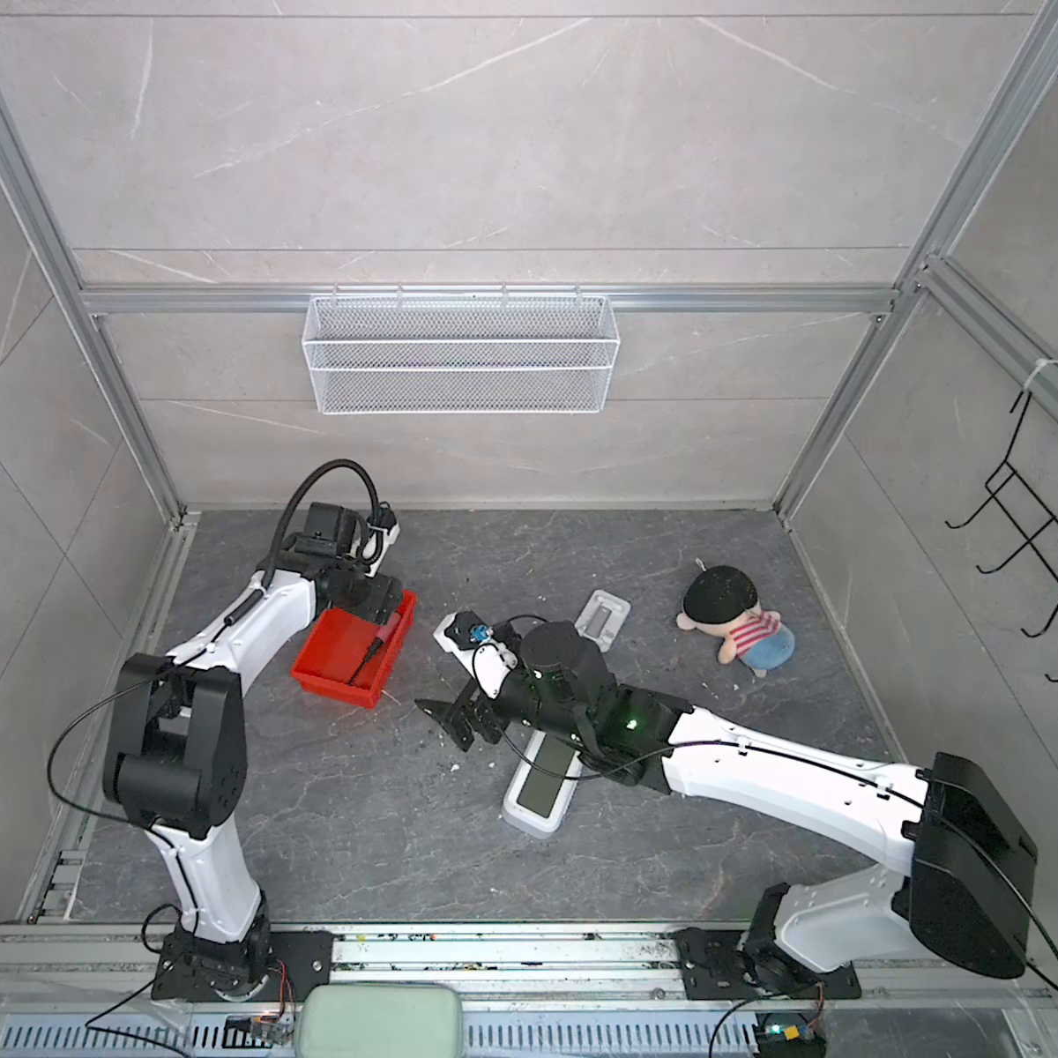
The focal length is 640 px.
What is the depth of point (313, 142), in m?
0.792
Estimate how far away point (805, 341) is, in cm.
101.1
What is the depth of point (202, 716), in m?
0.490
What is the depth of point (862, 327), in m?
0.995
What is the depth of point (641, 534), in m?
1.195
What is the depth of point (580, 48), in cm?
71.9
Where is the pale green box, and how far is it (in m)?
(332, 1018), 0.690 m
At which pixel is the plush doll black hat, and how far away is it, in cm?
(719, 592), 100.0 cm
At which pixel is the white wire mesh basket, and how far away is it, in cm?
(356, 365), 95.9 cm
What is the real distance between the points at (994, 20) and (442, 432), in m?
0.843
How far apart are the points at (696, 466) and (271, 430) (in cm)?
78.8
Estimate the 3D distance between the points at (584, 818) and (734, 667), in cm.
35.3
